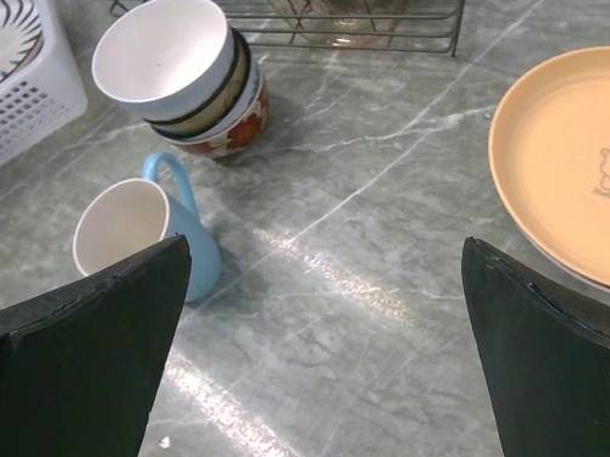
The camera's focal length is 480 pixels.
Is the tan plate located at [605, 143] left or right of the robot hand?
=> Right
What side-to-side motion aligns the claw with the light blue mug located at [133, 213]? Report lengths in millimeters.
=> 164 mm to the left
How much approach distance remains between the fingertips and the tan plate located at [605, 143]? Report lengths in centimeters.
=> Approximately 18.2 cm
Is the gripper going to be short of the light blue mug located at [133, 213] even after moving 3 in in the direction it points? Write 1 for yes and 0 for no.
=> 1
